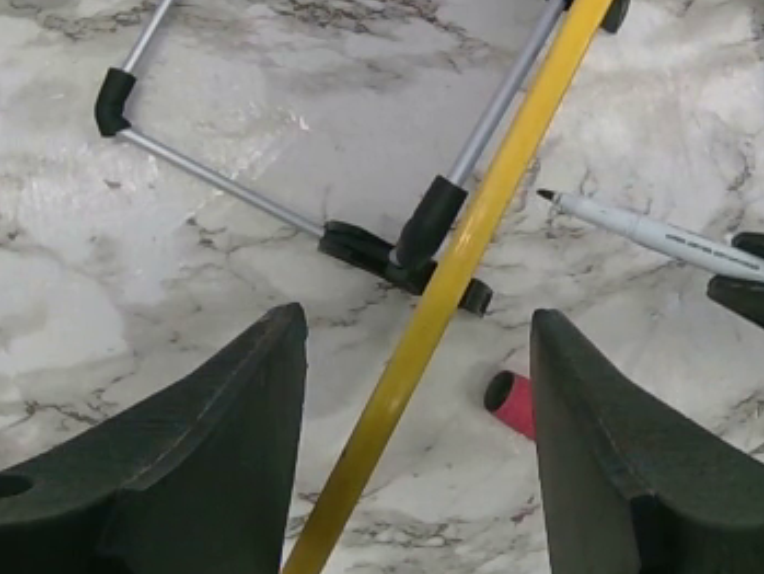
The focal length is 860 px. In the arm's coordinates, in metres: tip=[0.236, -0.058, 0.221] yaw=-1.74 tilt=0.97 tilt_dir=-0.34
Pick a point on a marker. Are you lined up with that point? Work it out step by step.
Marker: pixel (684, 246)
Where the gripper would land if it went straight down: (417, 327)
Error right in the picture ≈ 0.107 m
Error up in the picture ≈ 0.019 m
Picture right, in the arm's axes = (cos(yaw), sin(yaw)) = (cos(-1.74), sin(-1.74)) = (-0.168, -0.986)
Picture up, in the arm's axes = (-sin(yaw), cos(yaw)) = (0.986, -0.168)
Move = error right · picture right + error up · picture up = 0.107 · (-0.168, -0.986) + 0.019 · (0.986, -0.168) = (0.001, -0.109) m
Goal = tip + move = (0.236, -0.058) + (0.001, -0.109) = (0.237, -0.167) m
Length of the move = √(0.001² + (-0.109)²) = 0.109 m
Lined up (within 0.02 m)? 0.109 ≥ 0.02, so no
